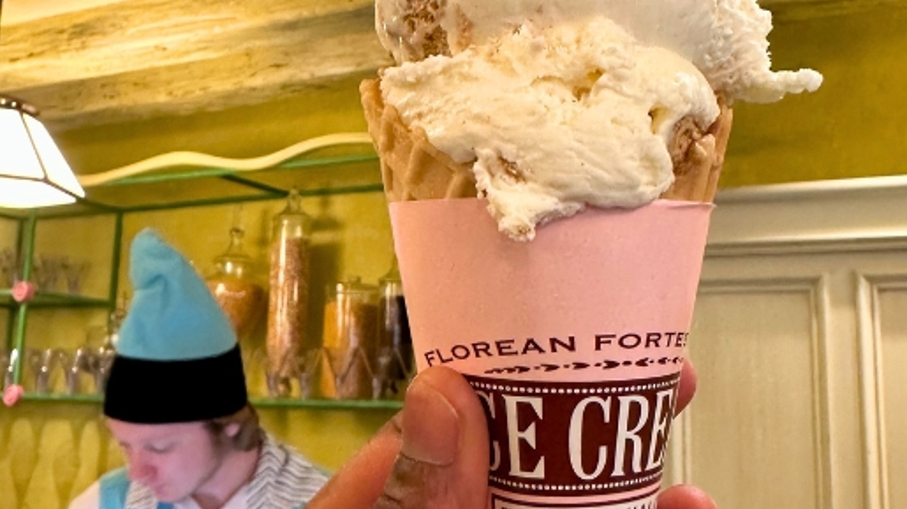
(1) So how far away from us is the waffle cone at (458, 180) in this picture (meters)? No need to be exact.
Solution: 0.21 meters.
